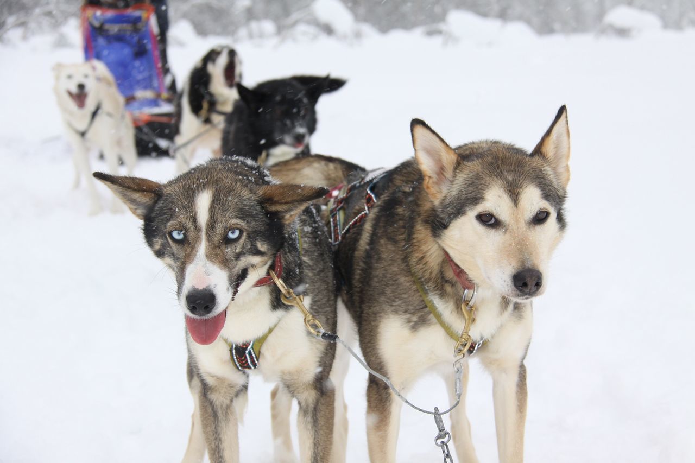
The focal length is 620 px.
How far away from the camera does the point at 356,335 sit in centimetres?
298

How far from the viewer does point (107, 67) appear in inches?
347

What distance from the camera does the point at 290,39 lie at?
1953cm

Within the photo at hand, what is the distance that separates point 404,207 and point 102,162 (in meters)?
7.72

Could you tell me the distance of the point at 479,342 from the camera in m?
2.55

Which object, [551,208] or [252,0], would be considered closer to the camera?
[551,208]

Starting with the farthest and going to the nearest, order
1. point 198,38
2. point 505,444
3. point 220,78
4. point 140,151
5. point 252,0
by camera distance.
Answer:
point 252,0
point 198,38
point 140,151
point 220,78
point 505,444

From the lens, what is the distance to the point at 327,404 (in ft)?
8.55

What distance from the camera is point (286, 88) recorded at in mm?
5109

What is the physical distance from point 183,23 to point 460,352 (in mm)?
24421

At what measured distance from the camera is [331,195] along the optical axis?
334cm

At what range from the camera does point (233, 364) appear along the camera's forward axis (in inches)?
100

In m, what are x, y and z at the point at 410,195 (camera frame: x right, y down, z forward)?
(0.28, -0.16, 2.79)

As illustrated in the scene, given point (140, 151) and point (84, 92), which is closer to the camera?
point (84, 92)

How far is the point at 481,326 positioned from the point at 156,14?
783 cm

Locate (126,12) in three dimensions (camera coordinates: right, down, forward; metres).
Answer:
(-2.97, -2.95, 8.34)

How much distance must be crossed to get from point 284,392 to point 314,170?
140 cm

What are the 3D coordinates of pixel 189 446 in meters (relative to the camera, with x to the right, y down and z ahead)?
(-0.80, 1.09, 3.13)

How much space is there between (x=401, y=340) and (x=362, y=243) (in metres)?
0.55

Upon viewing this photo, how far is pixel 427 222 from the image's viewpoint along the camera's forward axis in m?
2.53

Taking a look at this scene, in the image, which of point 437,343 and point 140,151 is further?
point 140,151

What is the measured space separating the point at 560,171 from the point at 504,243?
0.49 m

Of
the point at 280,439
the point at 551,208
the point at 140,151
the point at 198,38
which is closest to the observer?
the point at 551,208
